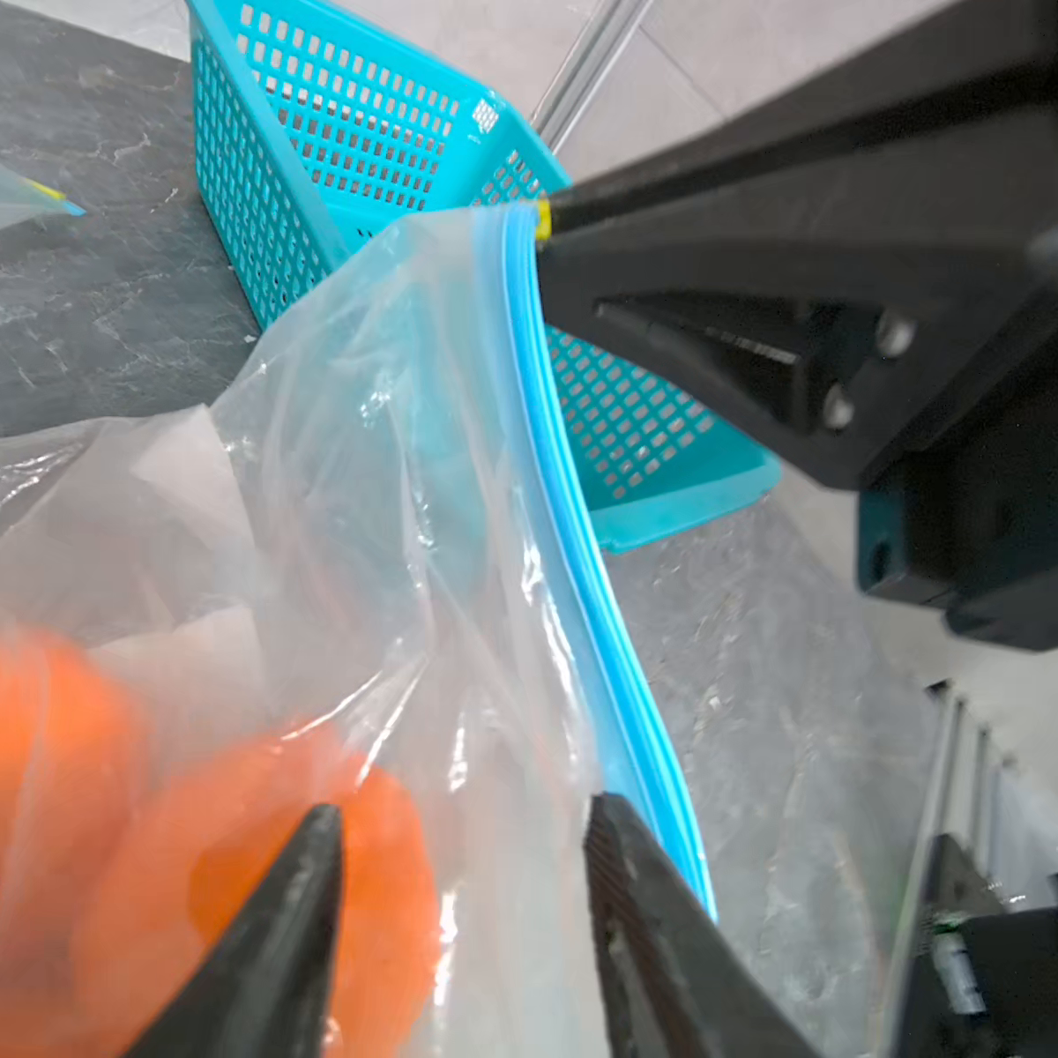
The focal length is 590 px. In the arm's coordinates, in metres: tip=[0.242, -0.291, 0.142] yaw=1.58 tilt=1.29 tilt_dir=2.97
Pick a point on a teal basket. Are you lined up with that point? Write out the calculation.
Teal basket: at (346, 134)
Where the gripper would land if lowered straight down: (240, 965)
Gap right in the picture ≈ -0.055 m (measured in the arm's xy plane; from this camera angle, the point appears right of the landing spot)
Gap up in the picture ≈ 0.422 m
Picture right, in the arm's axes = (cos(yaw), sin(yaw)) = (cos(1.58), sin(1.58)) = (-0.009, 1.000)
Picture up, in the arm's axes = (-sin(yaw), cos(yaw)) = (-1.000, -0.009)
Move = gap right × picture right + gap up × picture up = -0.055 × (-0.009, 1.000) + 0.422 × (-1.000, -0.009) = (-0.422, -0.059) m
New position = tip + move = (0.242, -0.291) + (-0.422, -0.059) = (-0.180, -0.350) m
Length of the move = √((-0.422)² + (-0.059)²) = 0.426 m
Lined up (within 0.02 m)? 0.426 ≥ 0.02, so no
